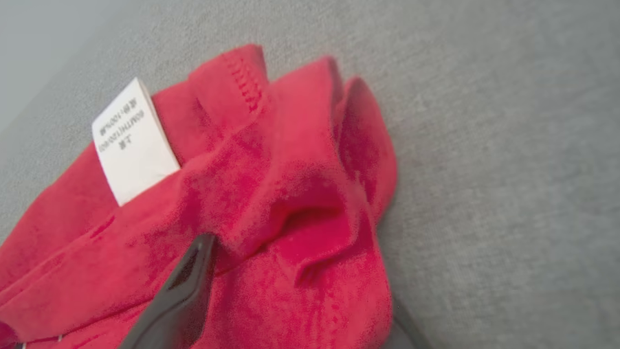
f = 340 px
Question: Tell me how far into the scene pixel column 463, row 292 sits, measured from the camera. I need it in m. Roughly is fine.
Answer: I'd say 0.07 metres.

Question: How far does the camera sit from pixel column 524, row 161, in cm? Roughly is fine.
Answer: Looks like 8 centimetres.

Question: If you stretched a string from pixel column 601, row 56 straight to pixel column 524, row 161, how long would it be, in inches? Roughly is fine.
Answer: It comes to 1 inch.

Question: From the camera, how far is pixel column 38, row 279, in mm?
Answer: Approximately 117 millimetres.

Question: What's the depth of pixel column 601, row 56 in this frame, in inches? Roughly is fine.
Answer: Roughly 3 inches.

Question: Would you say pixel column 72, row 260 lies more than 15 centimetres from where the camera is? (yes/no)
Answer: no

